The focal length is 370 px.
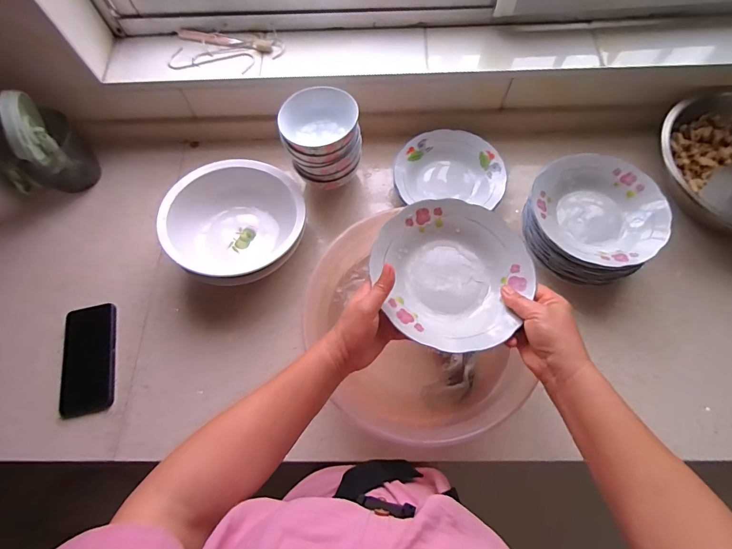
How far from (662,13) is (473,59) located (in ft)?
1.049

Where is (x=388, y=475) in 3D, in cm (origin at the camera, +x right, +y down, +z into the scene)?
(2.6, 23.2, 43.3)

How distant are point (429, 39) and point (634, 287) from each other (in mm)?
572

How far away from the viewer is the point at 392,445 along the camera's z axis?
1.820 feet

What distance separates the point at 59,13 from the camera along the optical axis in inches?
23.79

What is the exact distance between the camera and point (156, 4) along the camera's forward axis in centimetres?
69.7

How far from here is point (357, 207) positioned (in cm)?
72.0

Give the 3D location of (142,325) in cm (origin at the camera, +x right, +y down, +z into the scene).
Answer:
(-37.8, 8.7, 63.4)

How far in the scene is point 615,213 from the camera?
0.584m

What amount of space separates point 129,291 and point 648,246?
0.845 m

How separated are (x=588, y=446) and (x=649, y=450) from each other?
4.9cm

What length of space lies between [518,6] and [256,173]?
55.0 cm

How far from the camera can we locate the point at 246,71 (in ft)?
2.217

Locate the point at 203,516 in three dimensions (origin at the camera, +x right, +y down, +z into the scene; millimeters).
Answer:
(-136, 204, 316)

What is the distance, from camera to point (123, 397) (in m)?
0.585

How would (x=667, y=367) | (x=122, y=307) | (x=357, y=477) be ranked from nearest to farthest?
1. (x=357, y=477)
2. (x=667, y=367)
3. (x=122, y=307)

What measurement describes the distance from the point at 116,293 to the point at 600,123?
945mm

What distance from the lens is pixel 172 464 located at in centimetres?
33.0

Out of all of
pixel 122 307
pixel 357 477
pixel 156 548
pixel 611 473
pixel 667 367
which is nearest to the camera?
pixel 156 548

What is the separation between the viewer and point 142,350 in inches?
24.21

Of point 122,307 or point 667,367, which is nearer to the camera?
point 667,367

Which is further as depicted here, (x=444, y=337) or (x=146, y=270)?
(x=146, y=270)

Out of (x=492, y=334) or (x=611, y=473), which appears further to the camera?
(x=492, y=334)
